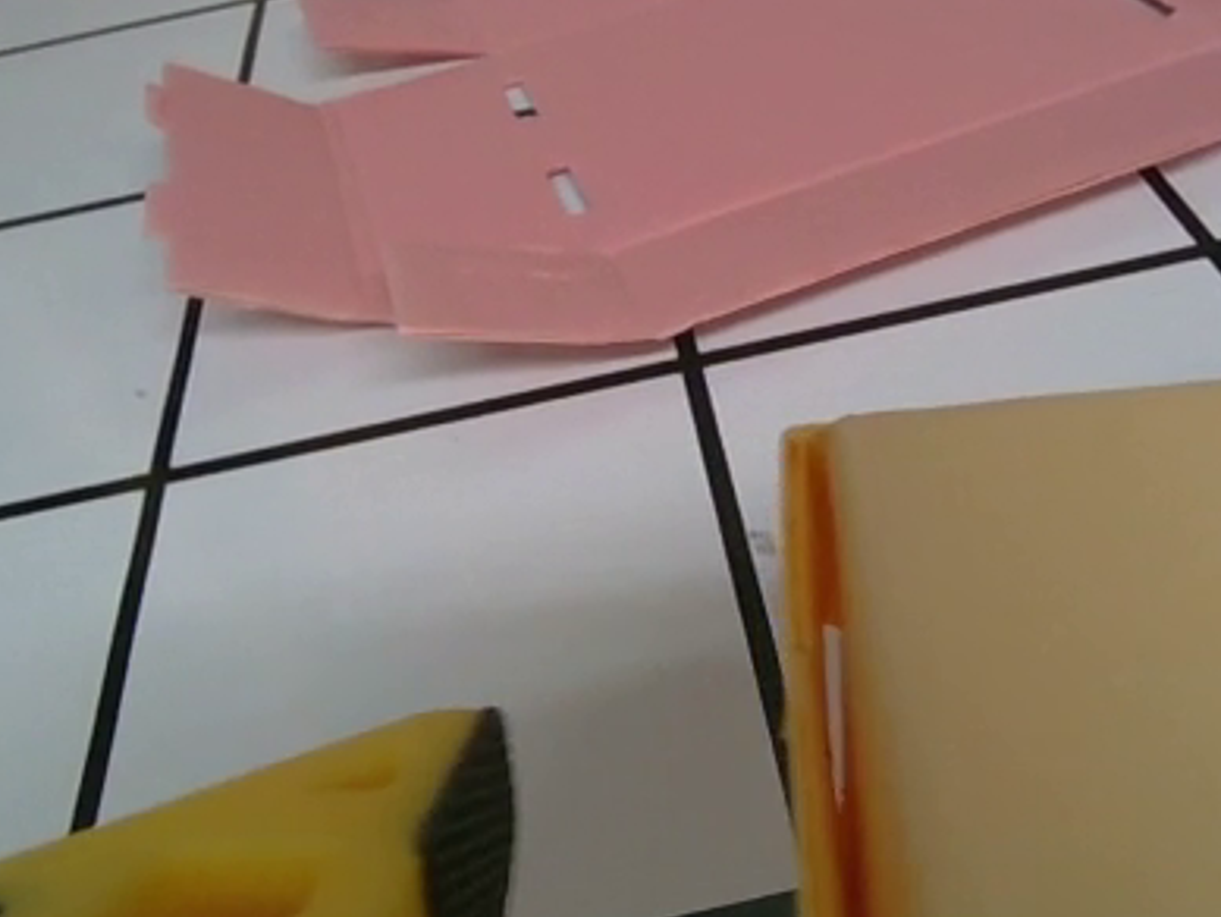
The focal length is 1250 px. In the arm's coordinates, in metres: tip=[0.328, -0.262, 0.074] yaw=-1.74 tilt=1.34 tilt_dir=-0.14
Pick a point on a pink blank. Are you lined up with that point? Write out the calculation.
Pink blank: at (842, 29)
Where the gripper would land if lowered vertically: below the picture
Error right in the picture ≈ 0.030 m
Error up in the picture ≈ 0.232 m
Picture right, in the arm's axes = (cos(yaw), sin(yaw)) = (cos(-1.74), sin(-1.74)) = (-0.168, -0.986)
Picture up, in the arm's axes = (-sin(yaw), cos(yaw)) = (0.986, -0.168)
Move = error right × picture right + error up × picture up = 0.030 × (-0.168, -0.986) + 0.232 × (0.986, -0.168) = (0.224, -0.069) m
Goal = tip + move = (0.328, -0.262) + (0.224, -0.069) = (0.552, -0.331) m
Distance to move = √(0.224² + (-0.069)²) = 0.234 m
Lined up (within 0.02 m)? 0.234 ≥ 0.02, so no
